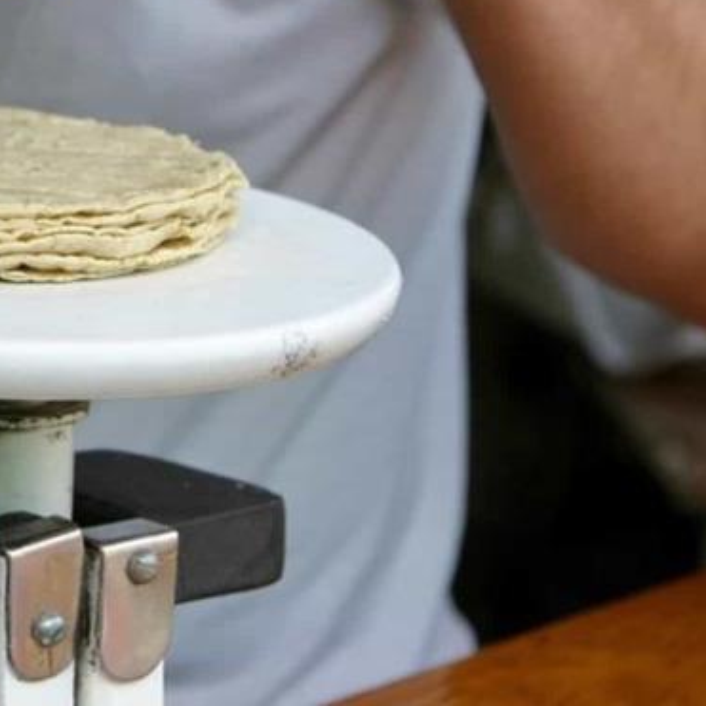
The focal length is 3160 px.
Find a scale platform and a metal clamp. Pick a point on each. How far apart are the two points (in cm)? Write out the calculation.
Scale platform: at (0, 326), depth ≈ 76.0 cm
Metal clamp: at (130, 598), depth ≈ 79.2 cm
Offset in the image plane ≈ 7.7 cm
Depth offset = 79.2 - 76.0 = 3.2 cm
Straight-line distance = √(offset in the image plane² + depth offset²) = √(7.7² + 3.2²) = 8.3 cm
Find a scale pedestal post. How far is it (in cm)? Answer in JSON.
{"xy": [4, 450], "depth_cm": 80.3}
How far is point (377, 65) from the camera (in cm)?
114.6
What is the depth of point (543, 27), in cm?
101.7
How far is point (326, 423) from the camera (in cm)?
116.8
